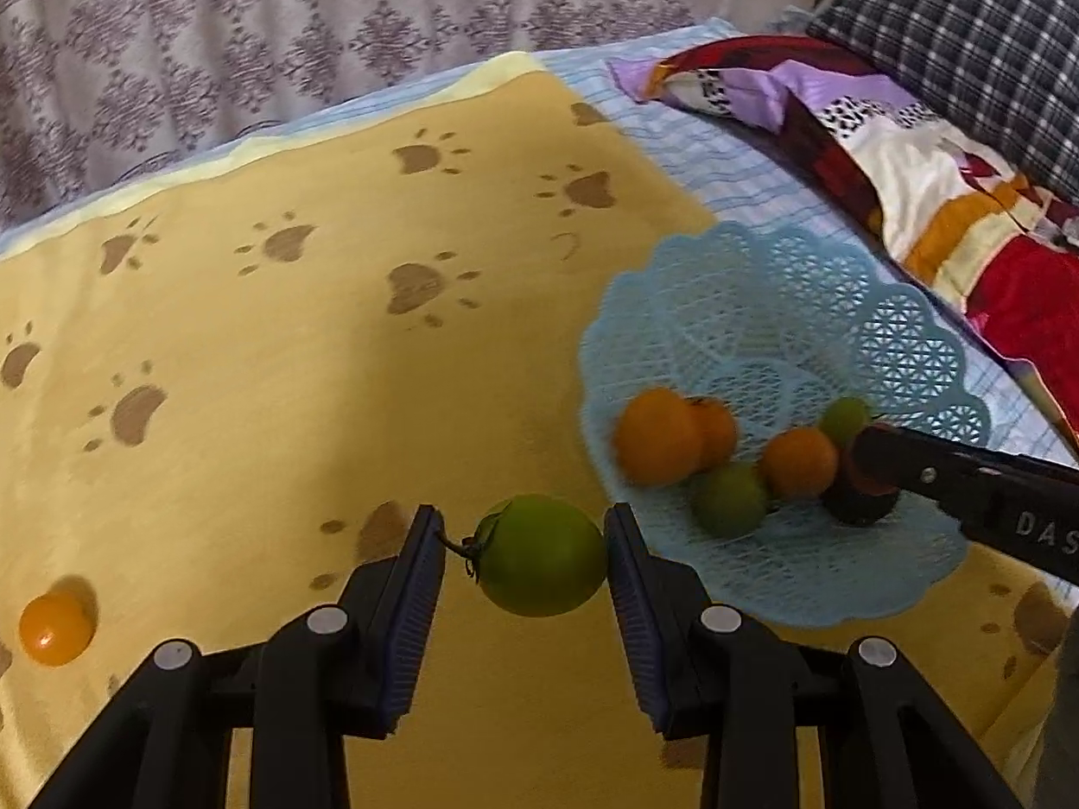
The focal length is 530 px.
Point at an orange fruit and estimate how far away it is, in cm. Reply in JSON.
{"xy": [656, 439], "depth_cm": 20.9}
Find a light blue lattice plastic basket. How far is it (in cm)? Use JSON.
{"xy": [786, 322], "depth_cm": 28.5}
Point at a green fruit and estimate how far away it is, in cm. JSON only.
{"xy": [541, 555], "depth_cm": 10.6}
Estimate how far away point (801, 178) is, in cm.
42.9
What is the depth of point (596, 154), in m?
0.405
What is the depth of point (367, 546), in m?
0.221
